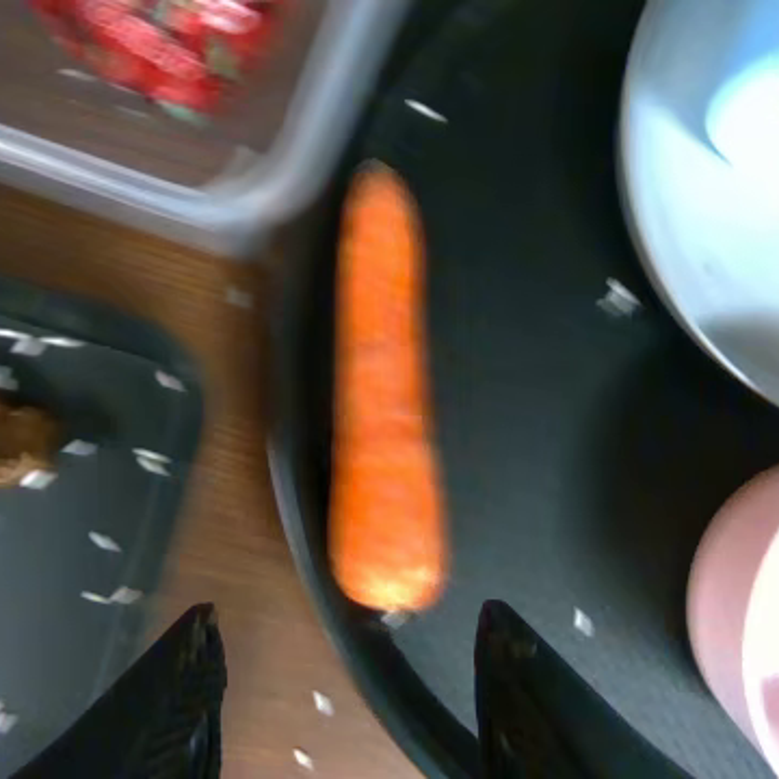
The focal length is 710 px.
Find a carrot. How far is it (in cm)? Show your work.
Pixel: (388, 533)
Opposite edges: (388, 167), (388, 609)
Size in pixels = 609 - 167 = 442 px
Real size ~ 12.8 cm
Distance from the camera = focal length * real size / size in pixels = 710 * 12.8 / 442 = 20.6 cm
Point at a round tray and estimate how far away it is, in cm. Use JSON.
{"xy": [604, 436], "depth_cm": 23.4}
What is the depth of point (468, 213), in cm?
22.9
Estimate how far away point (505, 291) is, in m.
0.230
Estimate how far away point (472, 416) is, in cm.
22.8
